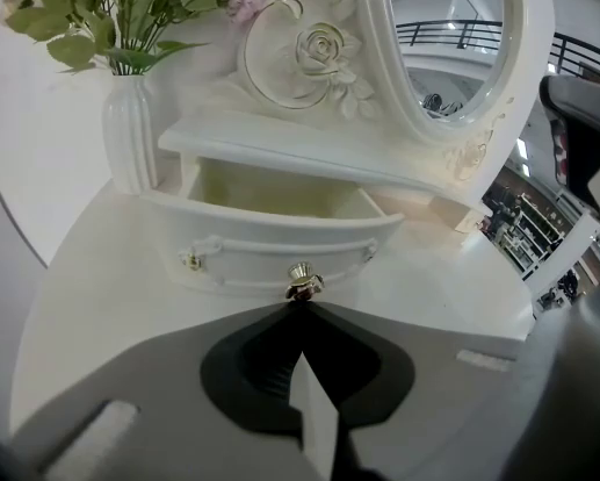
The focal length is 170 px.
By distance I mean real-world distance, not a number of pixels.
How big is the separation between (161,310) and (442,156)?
54.0 cm

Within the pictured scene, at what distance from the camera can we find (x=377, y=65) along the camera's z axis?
0.152 m

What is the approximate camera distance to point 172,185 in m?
0.181

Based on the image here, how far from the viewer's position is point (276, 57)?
13.2 centimetres

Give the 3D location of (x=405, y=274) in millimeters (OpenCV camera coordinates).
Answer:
(135, 47, 207)

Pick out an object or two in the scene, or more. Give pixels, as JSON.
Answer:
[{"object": "small drawer", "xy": [264, 249]}]

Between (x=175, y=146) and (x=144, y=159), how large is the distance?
0.096 metres

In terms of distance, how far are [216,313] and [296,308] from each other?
6.0cm

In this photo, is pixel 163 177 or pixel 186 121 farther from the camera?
pixel 163 177

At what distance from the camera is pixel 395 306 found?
0.557ft

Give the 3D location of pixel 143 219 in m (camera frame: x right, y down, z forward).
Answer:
(-0.154, -0.017, 0.137)

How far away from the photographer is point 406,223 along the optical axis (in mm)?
298

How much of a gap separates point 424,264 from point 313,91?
0.286 meters

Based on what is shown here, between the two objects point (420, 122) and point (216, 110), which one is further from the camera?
point (420, 122)

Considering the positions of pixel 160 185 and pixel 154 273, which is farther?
pixel 160 185

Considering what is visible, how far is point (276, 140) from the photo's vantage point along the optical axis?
126 millimetres

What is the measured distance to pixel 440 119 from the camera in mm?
265

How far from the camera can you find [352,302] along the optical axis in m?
0.160
